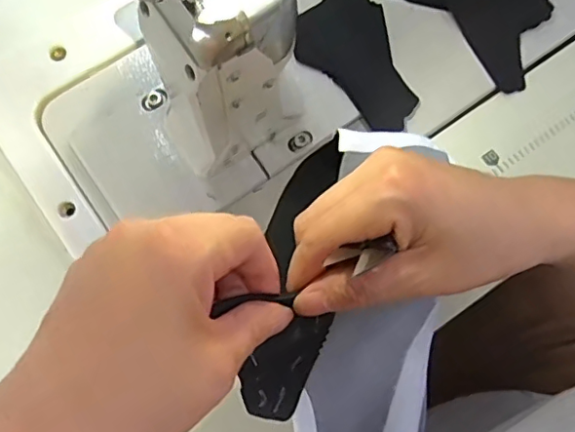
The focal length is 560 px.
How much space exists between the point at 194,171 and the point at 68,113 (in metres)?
0.104

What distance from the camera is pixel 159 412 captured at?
7.57 inches

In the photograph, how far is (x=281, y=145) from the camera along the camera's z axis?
0.401 metres

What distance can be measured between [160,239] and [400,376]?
0.188 metres

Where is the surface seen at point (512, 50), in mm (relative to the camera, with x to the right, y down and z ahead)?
(172, -127, 422)

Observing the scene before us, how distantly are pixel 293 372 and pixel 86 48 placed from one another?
289mm

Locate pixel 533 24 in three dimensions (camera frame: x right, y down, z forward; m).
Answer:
(0.190, -0.147, 0.425)

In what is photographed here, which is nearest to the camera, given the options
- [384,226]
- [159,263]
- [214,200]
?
[159,263]

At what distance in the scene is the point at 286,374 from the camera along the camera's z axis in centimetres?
28.5

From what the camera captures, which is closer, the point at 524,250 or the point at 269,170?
the point at 524,250

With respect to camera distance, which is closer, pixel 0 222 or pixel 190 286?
pixel 190 286

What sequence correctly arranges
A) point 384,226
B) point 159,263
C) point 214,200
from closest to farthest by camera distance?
point 159,263 < point 384,226 < point 214,200

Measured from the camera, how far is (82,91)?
413 millimetres

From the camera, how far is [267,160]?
40.0 centimetres

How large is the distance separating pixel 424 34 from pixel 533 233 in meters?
0.226

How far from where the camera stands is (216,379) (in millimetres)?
205

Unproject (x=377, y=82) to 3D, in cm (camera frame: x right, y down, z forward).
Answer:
(6.7, -9.9, 41.5)

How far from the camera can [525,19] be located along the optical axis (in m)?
0.423

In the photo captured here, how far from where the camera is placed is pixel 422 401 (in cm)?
32.9

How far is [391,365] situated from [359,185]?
124 mm

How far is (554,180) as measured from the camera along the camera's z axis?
271 mm

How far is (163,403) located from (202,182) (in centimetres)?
22.0

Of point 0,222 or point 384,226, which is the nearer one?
point 384,226
